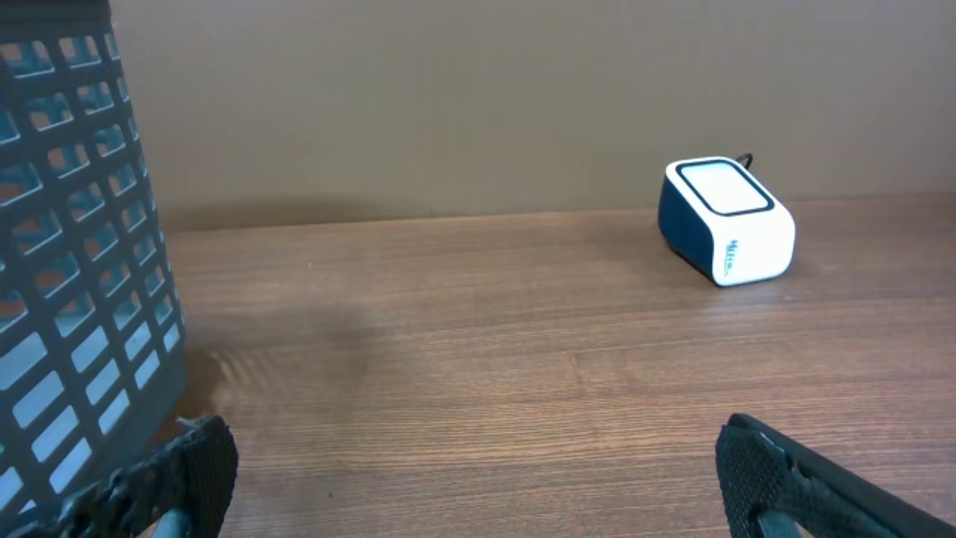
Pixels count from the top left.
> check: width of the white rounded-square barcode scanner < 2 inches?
No.
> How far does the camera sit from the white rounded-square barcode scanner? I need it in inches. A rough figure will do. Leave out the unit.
17
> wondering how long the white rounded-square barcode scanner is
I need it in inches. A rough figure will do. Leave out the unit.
6
